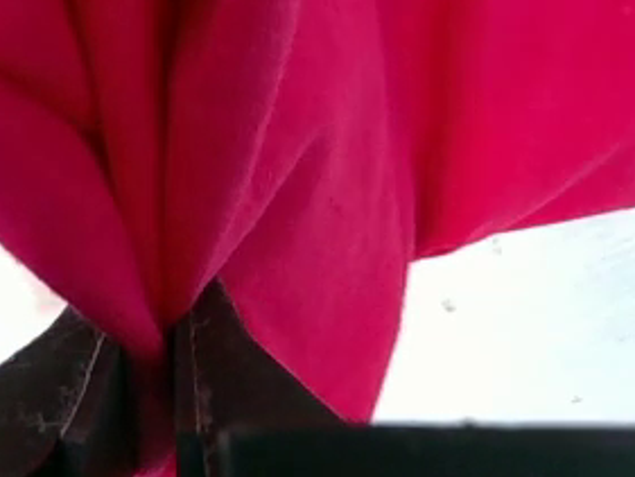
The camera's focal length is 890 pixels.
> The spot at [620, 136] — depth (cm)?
26.1 cm or so.
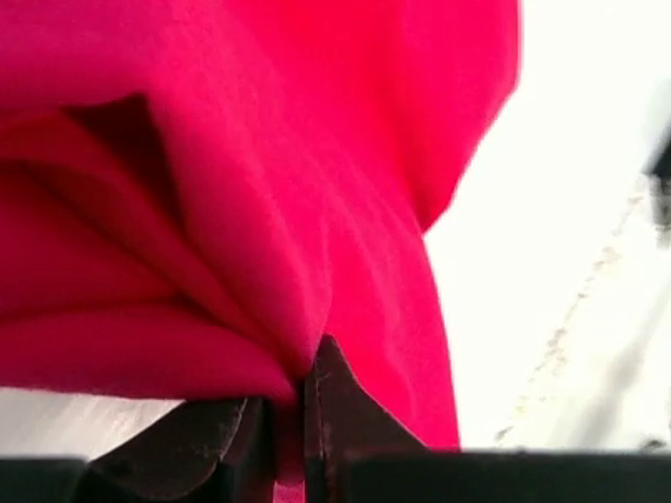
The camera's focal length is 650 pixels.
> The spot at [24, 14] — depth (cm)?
10.6 cm or so.
